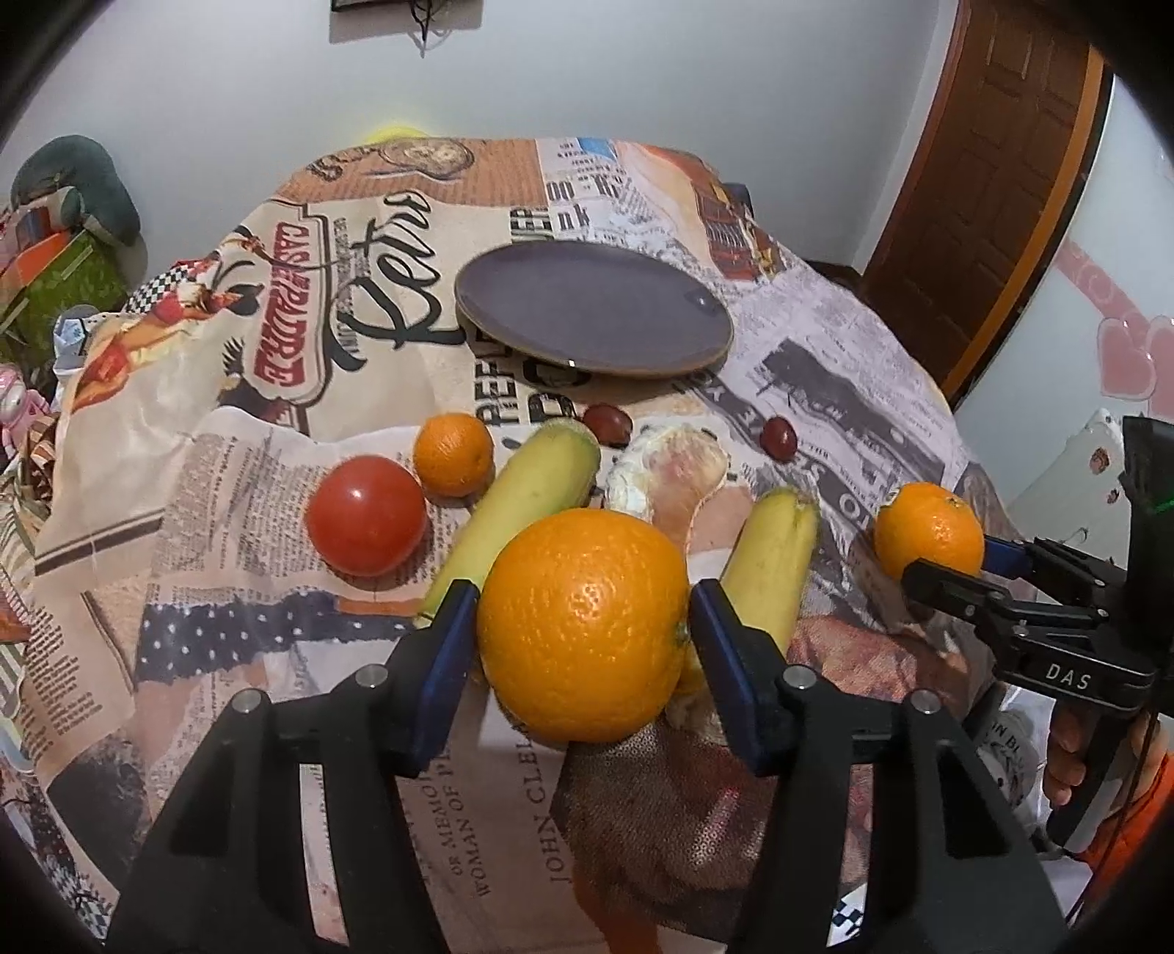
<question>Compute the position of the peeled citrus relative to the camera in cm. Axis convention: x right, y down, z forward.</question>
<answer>4.0, 0.2, 20.6</answer>
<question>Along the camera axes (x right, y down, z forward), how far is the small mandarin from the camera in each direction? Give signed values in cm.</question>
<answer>-5.7, -0.8, 18.5</answer>
